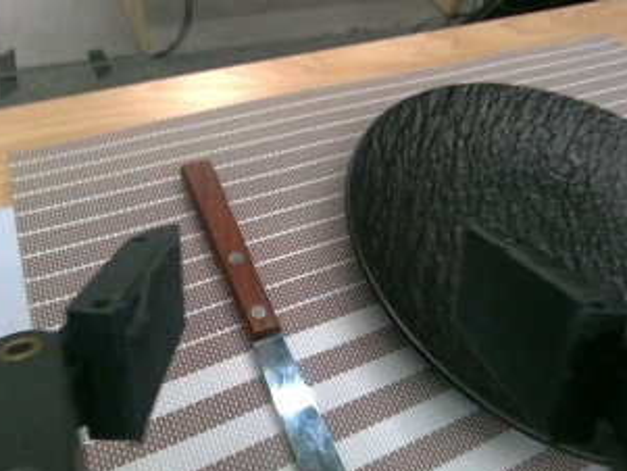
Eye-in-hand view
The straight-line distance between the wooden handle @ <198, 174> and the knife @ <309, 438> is 131 millimetres.
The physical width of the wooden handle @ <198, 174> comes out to 15 millimetres.
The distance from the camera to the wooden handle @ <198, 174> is 222 millimetres.
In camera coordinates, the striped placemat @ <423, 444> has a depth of 170 millimetres.
